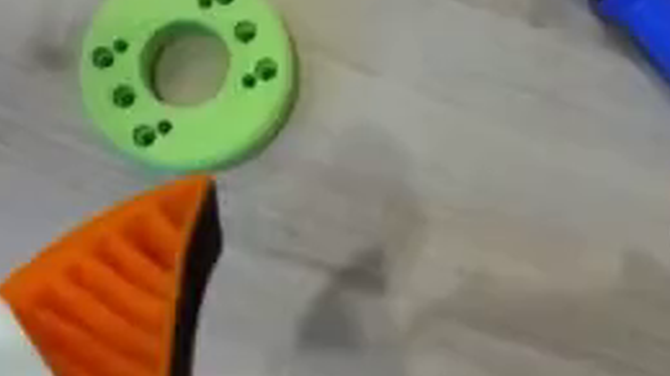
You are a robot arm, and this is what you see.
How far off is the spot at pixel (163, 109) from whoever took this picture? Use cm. 41
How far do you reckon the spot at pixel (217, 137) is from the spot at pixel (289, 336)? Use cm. 9
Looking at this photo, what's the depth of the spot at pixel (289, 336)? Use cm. 42
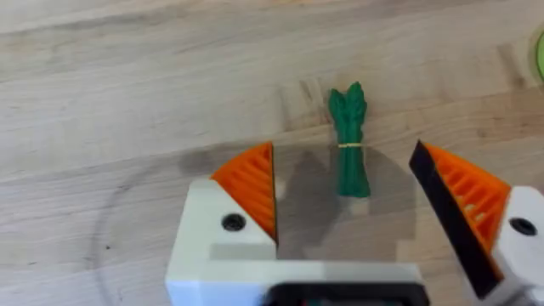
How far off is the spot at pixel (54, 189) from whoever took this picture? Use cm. 20
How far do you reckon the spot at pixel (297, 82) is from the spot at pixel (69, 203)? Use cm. 17
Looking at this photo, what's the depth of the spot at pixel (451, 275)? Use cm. 25
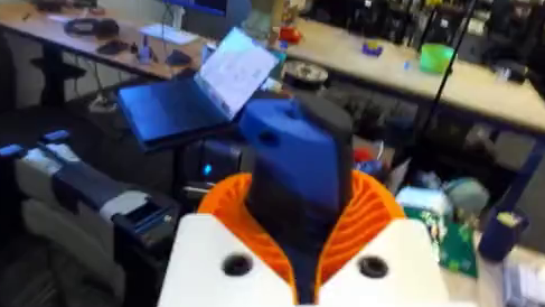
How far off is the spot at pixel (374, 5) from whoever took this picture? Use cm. 270
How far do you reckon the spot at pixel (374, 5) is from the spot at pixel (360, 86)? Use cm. 90
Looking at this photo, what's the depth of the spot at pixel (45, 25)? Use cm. 188
